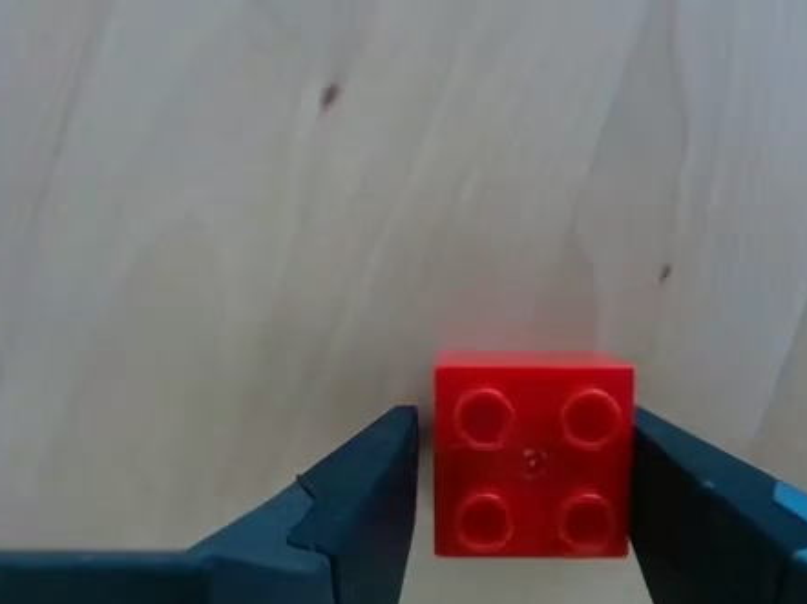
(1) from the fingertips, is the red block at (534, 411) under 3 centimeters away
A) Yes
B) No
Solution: A
